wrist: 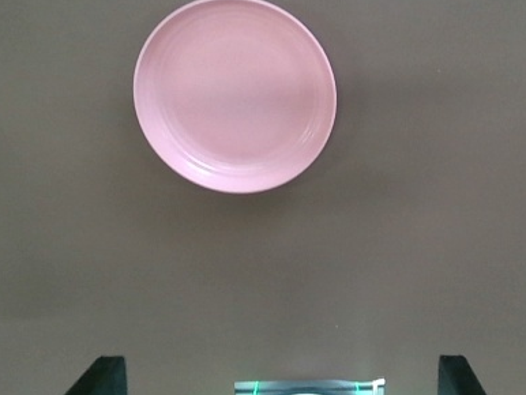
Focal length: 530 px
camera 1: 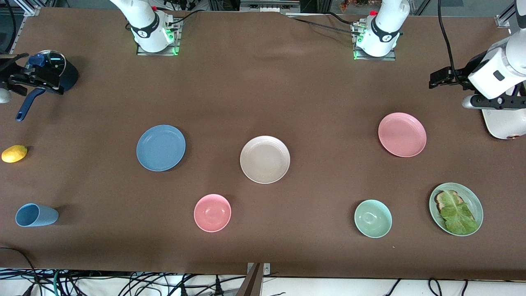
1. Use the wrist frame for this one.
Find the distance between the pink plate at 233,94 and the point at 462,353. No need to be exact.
around 0.43 metres
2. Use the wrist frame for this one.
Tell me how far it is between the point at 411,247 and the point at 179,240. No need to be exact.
around 0.27 metres
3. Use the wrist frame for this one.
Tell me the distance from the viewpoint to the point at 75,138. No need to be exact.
around 0.58 metres
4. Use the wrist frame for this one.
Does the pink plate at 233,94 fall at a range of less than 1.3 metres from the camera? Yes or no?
yes
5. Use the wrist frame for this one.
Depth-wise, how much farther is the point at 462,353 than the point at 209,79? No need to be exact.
around 0.12 metres
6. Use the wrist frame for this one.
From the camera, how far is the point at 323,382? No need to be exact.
around 0.69 metres
